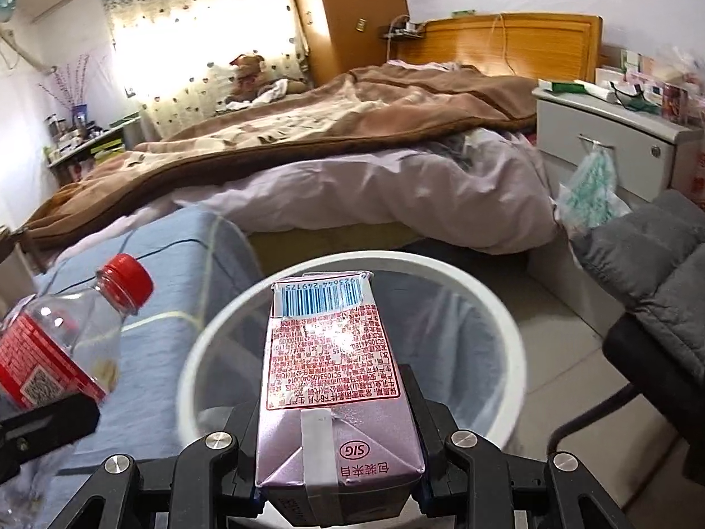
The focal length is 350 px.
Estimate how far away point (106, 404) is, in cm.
22.3
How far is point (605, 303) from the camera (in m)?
0.69
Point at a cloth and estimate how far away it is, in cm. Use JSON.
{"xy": [503, 102], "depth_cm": 81.6}
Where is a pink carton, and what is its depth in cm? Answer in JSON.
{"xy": [338, 452], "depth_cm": 7.0}
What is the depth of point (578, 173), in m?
0.59
